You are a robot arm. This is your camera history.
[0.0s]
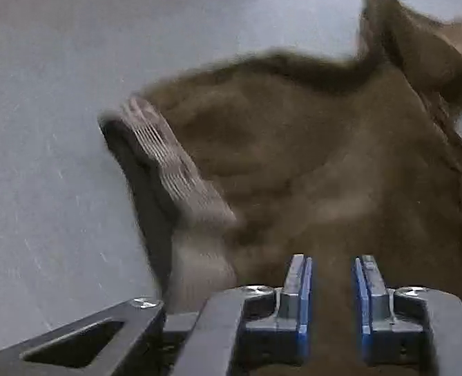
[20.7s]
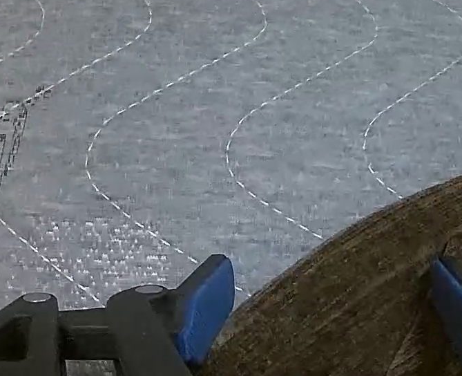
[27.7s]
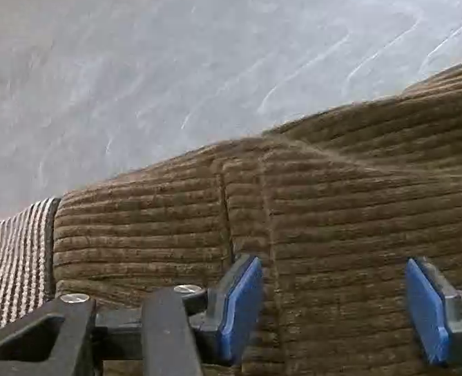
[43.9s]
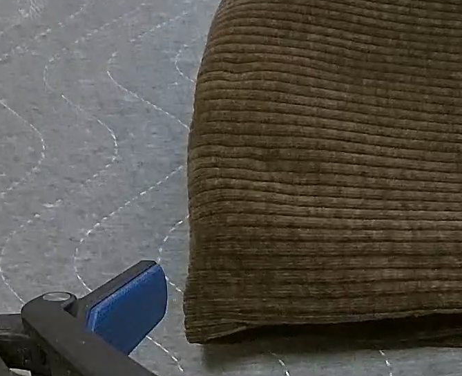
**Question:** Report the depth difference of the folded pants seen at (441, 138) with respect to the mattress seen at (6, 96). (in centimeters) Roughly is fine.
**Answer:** -10

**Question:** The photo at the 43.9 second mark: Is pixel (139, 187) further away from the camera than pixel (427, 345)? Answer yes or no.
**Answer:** Yes

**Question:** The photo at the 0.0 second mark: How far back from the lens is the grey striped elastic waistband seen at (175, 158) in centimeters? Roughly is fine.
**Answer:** 43

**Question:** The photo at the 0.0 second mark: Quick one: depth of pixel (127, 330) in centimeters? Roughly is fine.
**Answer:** 9

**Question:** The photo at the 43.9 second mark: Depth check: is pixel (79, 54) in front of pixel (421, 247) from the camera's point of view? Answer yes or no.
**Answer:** No

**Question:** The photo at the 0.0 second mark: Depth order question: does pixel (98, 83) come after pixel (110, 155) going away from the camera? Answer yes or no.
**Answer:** Yes

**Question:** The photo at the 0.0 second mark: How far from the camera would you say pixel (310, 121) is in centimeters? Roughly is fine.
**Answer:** 48

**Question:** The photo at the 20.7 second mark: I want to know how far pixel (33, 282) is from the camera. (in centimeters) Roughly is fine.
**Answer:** 17

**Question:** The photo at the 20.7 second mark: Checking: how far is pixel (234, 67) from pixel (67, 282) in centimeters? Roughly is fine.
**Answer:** 11

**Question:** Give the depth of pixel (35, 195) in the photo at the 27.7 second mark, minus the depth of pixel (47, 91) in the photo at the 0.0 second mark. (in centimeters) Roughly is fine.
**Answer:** -19

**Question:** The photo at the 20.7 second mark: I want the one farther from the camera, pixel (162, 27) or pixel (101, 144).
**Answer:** pixel (162, 27)

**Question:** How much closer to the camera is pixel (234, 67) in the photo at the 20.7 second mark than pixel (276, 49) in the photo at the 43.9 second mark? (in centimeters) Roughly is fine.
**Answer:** 4

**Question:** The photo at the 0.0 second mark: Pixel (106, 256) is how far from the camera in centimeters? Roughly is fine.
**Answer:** 36

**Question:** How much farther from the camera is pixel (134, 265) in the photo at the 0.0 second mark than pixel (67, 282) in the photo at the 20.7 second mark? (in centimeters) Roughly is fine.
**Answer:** 19

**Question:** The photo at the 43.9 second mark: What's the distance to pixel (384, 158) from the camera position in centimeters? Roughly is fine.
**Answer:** 23

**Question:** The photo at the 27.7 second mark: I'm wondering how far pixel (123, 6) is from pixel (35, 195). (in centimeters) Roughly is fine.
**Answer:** 23

